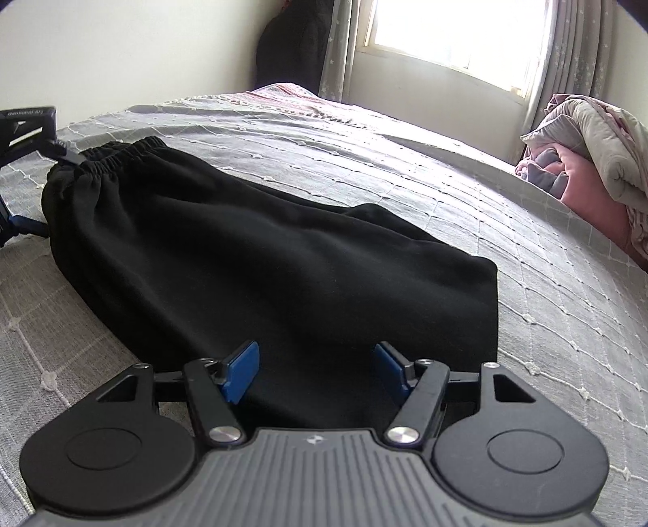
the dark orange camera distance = Not in view.
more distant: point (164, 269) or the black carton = Not in frame.
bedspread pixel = (446, 170)
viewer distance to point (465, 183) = 58.6 cm.
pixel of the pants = (259, 259)
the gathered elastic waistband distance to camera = 25.6 cm.
